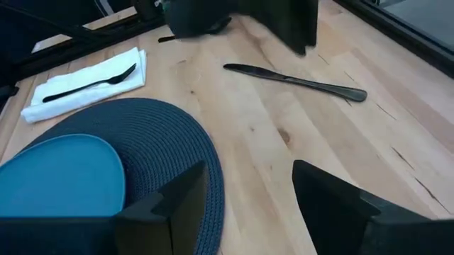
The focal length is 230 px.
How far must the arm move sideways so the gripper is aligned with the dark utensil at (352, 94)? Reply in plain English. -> About 155 mm to the right.
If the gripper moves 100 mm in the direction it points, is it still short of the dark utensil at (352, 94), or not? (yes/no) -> yes
